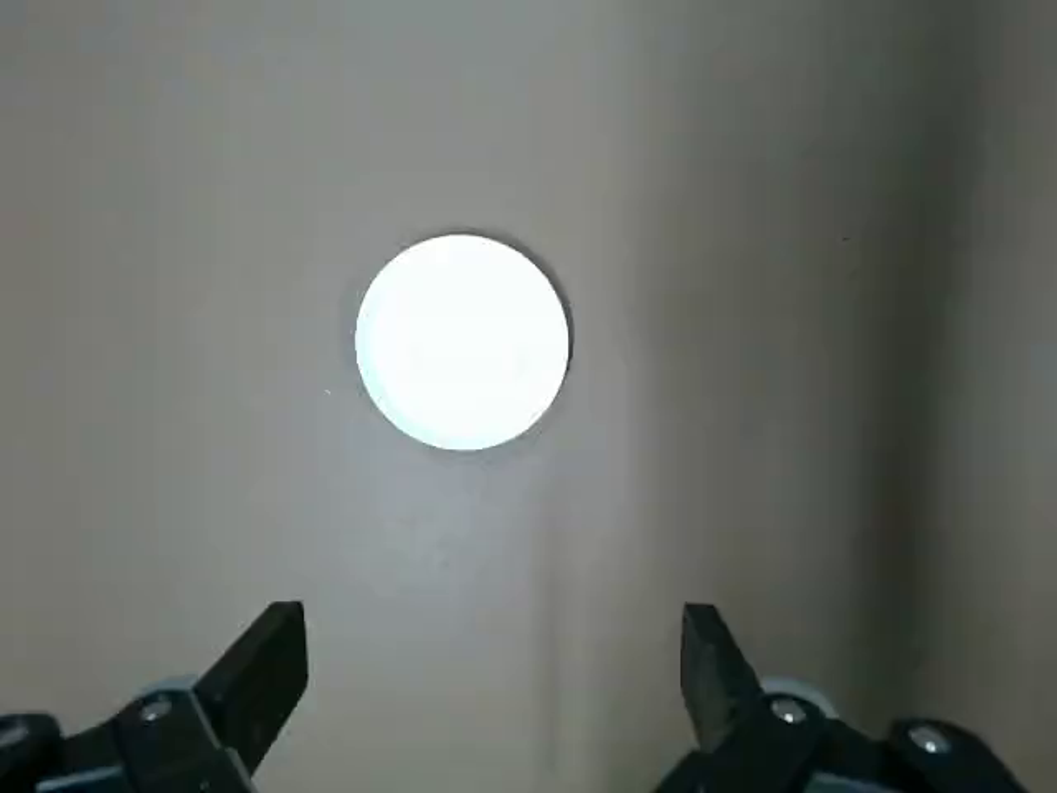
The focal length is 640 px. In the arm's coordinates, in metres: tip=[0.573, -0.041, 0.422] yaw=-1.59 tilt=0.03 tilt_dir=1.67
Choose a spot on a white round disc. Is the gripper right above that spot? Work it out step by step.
White round disc: pixel (459, 322)
Where the gripper would land: (543, 402)
Gap right in the picture ≈ -0.073 m
Gap up in the picture ≈ 0.070 m
Picture right, in the arm's axes = (cos(yaw), sin(yaw)) = (cos(-1.59), sin(-1.59)) = (-0.019, -1.000)
Picture up, in the arm's axes = (-sin(yaw), cos(yaw)) = (1.000, -0.019)
Move = gap right × picture right + gap up × picture up = -0.073 × (-0.019, -1.000) + 0.070 × (1.000, -0.019) = (0.071, 0.072) m
Goal = tip + move = (0.573, -0.041) + (0.071, 0.072) = (0.644, 0.031) m
Length of the move = √(0.071² + 0.072²) = 0.101 m
Lined up (within 0.02 m)? 0.101 ≥ 0.02, so no
